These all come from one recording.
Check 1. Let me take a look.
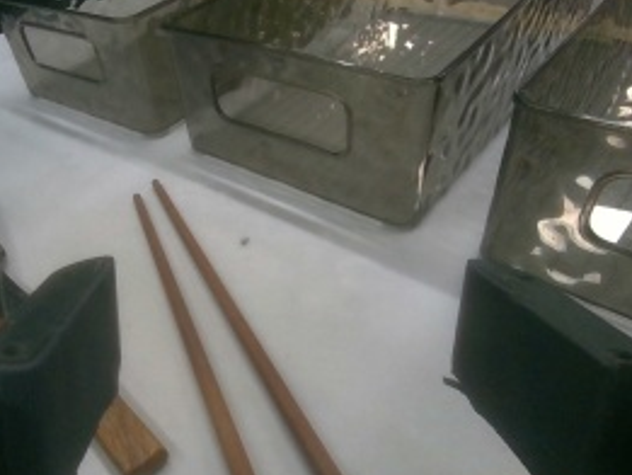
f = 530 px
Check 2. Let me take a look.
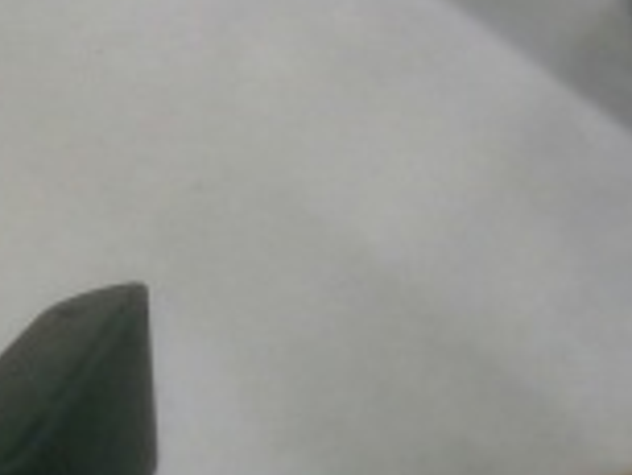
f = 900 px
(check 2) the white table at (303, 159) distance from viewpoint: 7 inches
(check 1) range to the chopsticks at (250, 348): 8 inches
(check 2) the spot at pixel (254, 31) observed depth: 7 inches
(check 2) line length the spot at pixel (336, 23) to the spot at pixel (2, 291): 3 inches
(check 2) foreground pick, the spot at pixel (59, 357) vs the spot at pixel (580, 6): The spot at pixel (59, 357)
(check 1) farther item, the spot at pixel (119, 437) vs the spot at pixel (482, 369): The spot at pixel (119, 437)
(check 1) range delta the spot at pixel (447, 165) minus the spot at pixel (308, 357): 2 inches
